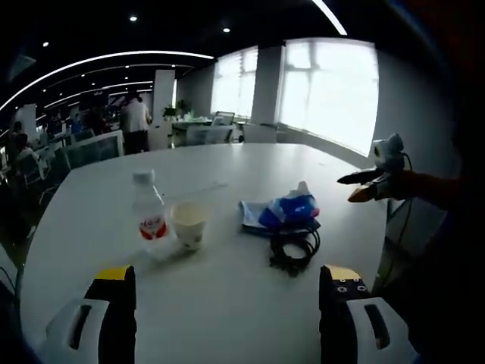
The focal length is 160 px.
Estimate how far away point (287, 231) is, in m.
0.368
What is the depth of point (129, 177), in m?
0.572
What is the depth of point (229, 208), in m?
0.440
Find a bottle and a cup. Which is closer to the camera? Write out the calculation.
Bottle: pixel (148, 208), depth ≈ 22.6 cm
Cup: pixel (186, 230), depth ≈ 27.5 cm
Depths: 22.6 < 27.5
Closer to the camera: bottle
